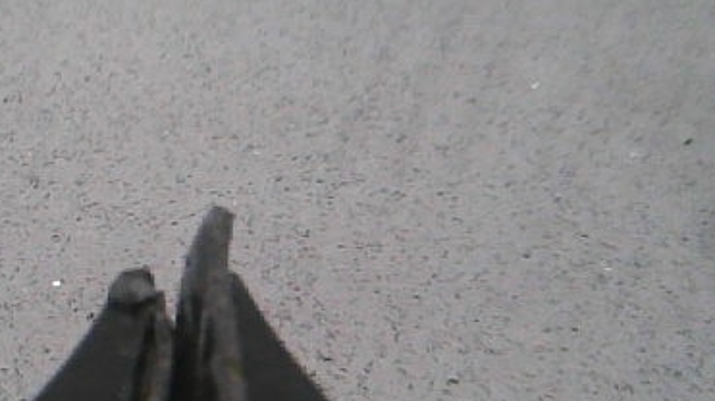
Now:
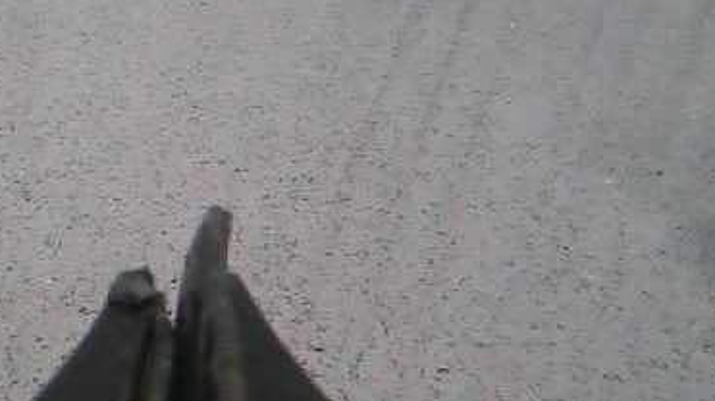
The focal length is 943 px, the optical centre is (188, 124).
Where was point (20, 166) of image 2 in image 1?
[27, 146]
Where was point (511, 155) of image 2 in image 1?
[534, 122]
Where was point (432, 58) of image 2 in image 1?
[457, 2]
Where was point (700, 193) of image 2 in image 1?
out of view
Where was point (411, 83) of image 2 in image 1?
[434, 35]
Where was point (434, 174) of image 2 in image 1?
[453, 147]
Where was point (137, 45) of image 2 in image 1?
out of view
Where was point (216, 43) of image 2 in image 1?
out of view
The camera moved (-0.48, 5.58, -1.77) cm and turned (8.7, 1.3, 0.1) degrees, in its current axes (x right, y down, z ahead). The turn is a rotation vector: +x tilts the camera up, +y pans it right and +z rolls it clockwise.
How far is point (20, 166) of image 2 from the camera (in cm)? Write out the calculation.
In image 1: (27, 146)
Lens distortion: small
Corrected for the turn = (27, 146) rotated by (-8.7, -1.3, -0.1) degrees = (2, 292)
Disparity in y = 292 - 166 = 126 px
Pixels from centre = 292 - 124 = 168 px
Depth = (focal length * move down - pixels from centre * move ahead) / disparity = (943 * 5.58 - 168 * (-1.77)) / 126 = (5261.94 - (-297.36)) / 126 = 5559.3 / 126 = 44.1 cm
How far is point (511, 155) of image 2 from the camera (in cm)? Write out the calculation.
In image 1: (534, 122)
Lens distortion: small
Corrected for the turn = (534, 122) rotated by (-8.7, -1.3, -0.1) degrees = (514, 265)
Disparity in y = 265 - 155 = 110 px
Pixels from centre = 265 - 124 = 141 px
Depth = (focal length * move down - pixels from centre * move ahead) / disparity = (943 * 5.58 - 141 * (-1.77)) / 110 = (5261.94 - (-249.57)) / 110 = 5511.51 / 110 = 50.1 cm
